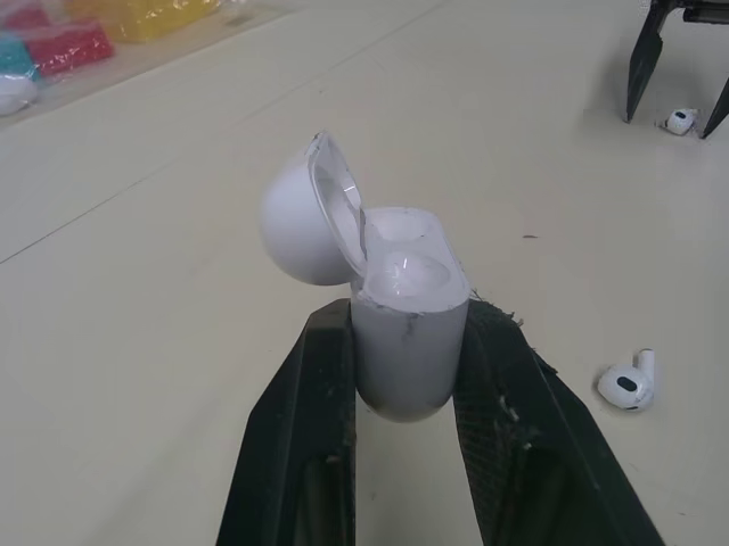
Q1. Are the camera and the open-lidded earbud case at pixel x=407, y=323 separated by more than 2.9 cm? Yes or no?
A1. yes

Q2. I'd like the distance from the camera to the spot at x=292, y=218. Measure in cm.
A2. Looks like 7.6 cm.

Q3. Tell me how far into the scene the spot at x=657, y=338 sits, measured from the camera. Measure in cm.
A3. 18.4 cm from the camera.

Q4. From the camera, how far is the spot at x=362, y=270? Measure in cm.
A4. Roughly 7.8 cm from the viewpoint.

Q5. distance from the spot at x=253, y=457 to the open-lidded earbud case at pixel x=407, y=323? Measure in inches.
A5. It comes to 1.2 in.

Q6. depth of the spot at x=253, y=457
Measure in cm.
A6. That's 6.0 cm.

